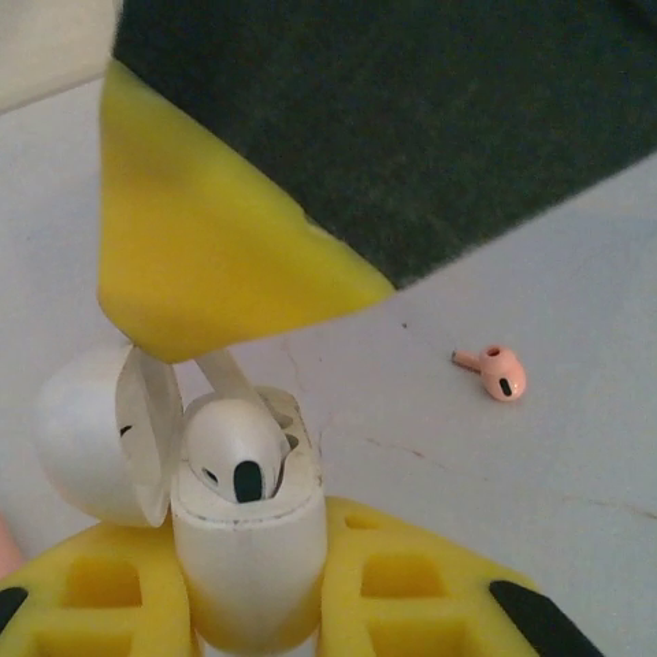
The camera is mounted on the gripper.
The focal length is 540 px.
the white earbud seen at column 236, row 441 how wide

~1.3 cm

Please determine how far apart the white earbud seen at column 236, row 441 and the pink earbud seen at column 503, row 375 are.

~17.0 cm

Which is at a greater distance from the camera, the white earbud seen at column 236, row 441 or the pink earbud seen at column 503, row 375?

the pink earbud

